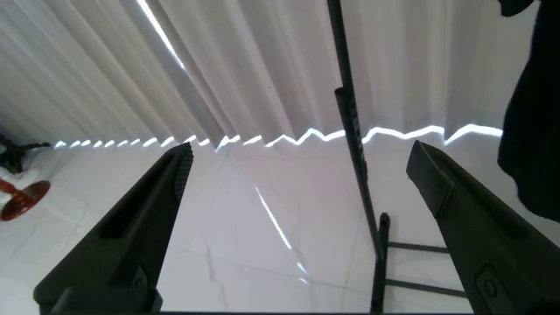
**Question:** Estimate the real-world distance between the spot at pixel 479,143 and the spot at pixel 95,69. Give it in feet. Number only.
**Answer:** 6.5

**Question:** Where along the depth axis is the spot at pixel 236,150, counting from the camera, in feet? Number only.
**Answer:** 5.3

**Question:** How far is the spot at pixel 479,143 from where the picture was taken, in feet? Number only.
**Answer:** 3.9

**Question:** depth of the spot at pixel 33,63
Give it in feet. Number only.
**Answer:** 5.7

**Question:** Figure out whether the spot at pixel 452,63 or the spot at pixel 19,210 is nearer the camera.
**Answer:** spot at pixel 452,63

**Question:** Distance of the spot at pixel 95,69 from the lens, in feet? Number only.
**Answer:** 5.3

